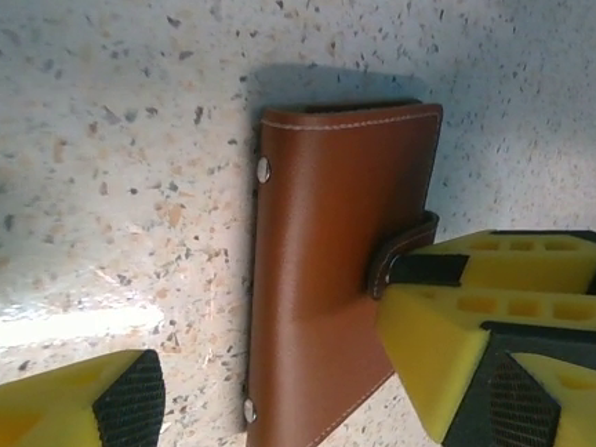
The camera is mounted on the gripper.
- Point 547,186 — depth? No need to be exact.
- 30 cm.
- how far is it point 484,64 to point 494,115
No need to be exact.
- 3 cm.
- Estimate how far from the lens point 484,64 is. No need to be exact.
- 21 cm.
